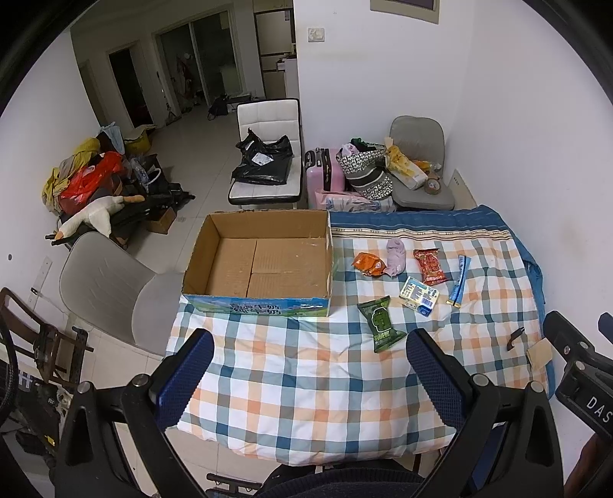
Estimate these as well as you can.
Someone sees this photo reflected in a mirror. Which half, right or left, should they look at to find the red packet @ (430, 265)?
=> left
Suppose a fan blew on the blue stick pack @ (461, 280) from the side that faces away from the centre of the picture. Which way would it get pushed, left or right?
=> left
